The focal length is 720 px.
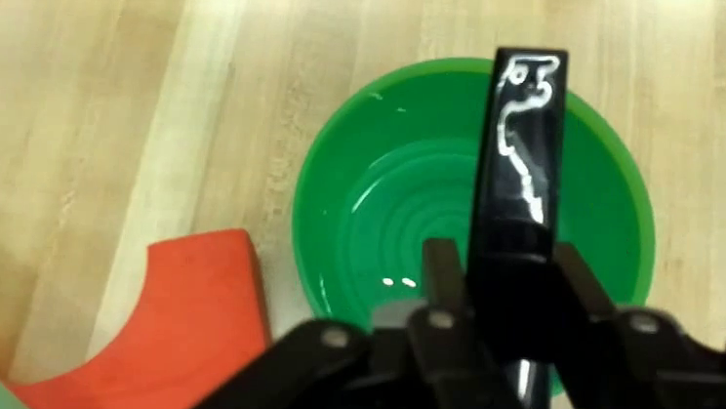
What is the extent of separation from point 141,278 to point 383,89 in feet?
0.40

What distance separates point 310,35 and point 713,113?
18.1cm

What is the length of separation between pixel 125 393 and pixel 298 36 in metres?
0.17

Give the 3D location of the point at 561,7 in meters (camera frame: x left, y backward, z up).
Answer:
(-0.091, -0.327, 0.090)

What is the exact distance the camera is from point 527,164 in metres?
0.15

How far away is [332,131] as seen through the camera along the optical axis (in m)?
0.25

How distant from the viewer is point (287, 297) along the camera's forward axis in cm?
28.5

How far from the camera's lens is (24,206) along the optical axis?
295 millimetres

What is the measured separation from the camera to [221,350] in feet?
0.79

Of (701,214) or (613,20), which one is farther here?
(613,20)

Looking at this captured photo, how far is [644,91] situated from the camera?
1.033ft

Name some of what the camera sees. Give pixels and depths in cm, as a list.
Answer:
- black spoon (517, 153): 15.5 cm

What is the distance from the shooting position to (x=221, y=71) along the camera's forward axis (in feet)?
1.03

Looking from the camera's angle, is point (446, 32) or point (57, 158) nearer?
point (57, 158)

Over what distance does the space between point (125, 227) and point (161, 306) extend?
0.201 feet

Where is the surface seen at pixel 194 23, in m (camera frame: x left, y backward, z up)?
(0.075, -0.321, 0.080)

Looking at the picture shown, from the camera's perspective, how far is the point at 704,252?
293 mm

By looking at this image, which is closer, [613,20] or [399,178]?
[399,178]
